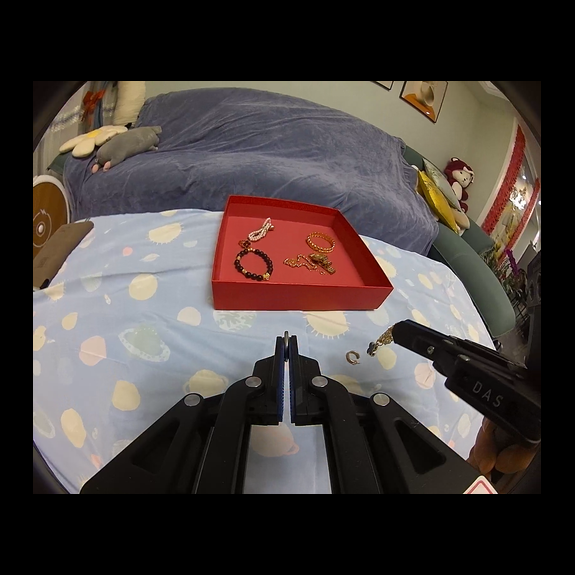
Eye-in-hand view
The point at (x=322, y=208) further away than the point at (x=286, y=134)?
Nope
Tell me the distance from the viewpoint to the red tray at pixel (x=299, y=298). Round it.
23 centimetres
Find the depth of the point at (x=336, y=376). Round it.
21 centimetres
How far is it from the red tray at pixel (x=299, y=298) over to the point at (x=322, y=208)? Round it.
26 centimetres
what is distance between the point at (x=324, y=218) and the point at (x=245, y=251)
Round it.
21 centimetres
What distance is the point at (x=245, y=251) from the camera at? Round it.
30 centimetres
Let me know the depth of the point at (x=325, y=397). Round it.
7 centimetres
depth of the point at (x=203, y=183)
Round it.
65 centimetres
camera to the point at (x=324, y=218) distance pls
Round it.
41 centimetres
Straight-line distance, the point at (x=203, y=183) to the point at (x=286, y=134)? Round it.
62 centimetres
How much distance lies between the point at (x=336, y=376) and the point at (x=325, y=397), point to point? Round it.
15 centimetres
